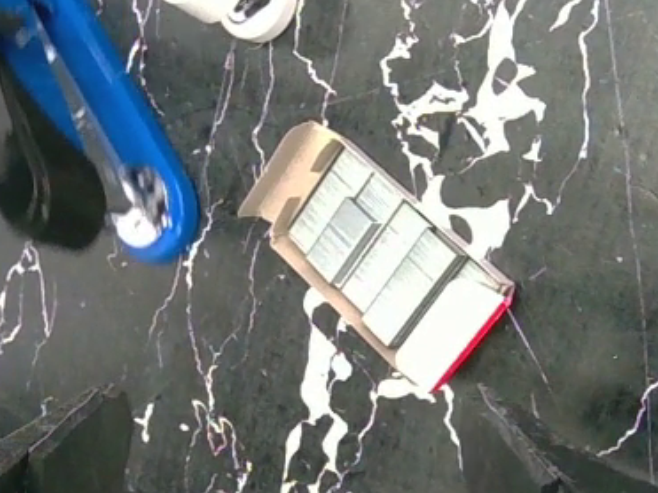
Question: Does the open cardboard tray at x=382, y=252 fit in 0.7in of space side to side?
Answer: no

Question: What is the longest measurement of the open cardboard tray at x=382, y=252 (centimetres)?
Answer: Best guess, 8.3cm.

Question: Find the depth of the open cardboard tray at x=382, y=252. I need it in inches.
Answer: Roughly 8.8in.

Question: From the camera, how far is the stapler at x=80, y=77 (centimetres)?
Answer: Somewhere near 26.8cm.

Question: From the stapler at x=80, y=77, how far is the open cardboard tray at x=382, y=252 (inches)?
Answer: 5.1in

